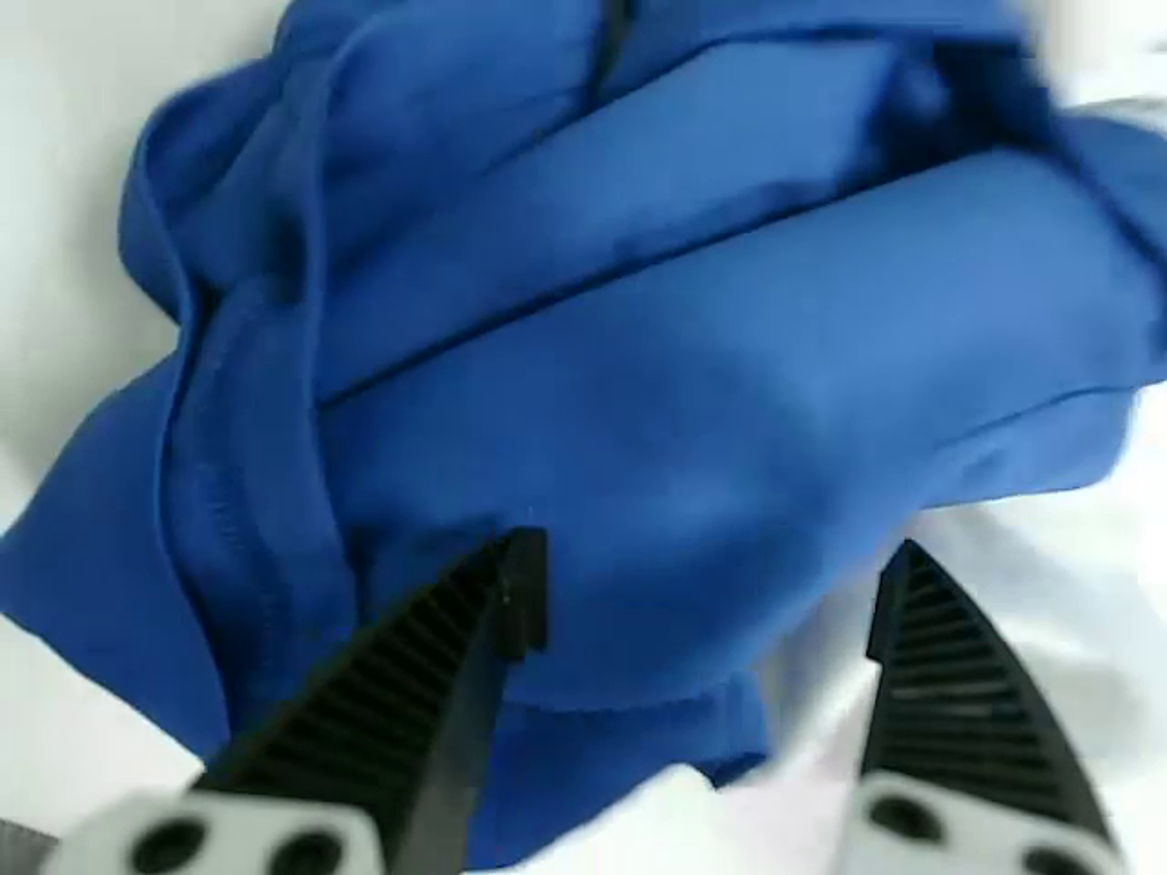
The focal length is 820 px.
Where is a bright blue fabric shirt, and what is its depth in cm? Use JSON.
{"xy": [693, 367], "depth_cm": 12.3}
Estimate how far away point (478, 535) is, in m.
0.131
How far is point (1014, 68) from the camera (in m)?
0.126
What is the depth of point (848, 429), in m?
0.127
